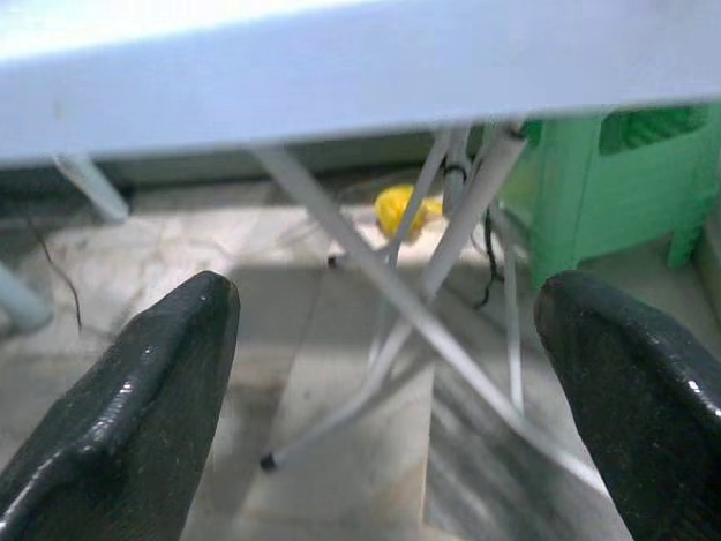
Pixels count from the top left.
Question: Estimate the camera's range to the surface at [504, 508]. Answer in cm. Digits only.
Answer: 71.7

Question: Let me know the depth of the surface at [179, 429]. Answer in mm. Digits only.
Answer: 68

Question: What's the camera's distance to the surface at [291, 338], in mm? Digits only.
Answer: 1036

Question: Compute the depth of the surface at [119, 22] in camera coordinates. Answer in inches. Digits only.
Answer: 5.8

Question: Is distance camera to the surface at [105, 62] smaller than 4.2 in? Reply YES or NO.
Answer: NO

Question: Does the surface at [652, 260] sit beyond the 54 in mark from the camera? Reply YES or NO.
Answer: NO

